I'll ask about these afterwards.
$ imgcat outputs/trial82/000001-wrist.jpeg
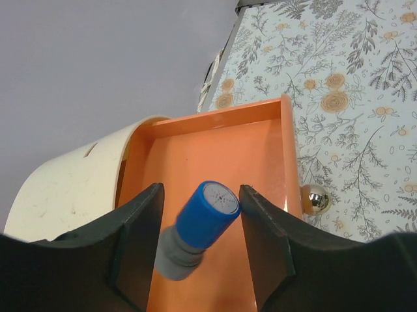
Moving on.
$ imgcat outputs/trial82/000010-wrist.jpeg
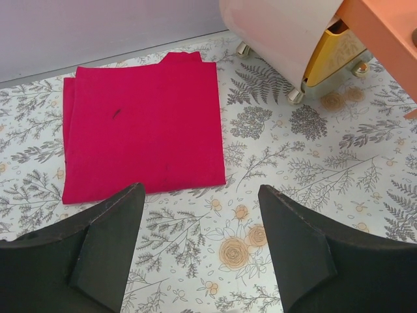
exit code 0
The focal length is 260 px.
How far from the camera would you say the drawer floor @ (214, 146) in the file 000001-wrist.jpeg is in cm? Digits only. 26
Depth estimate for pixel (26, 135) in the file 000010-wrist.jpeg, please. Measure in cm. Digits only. 42
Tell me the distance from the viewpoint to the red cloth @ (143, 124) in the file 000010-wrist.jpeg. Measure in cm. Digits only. 40
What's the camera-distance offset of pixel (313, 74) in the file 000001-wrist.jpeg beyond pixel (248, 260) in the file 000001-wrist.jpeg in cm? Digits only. 24
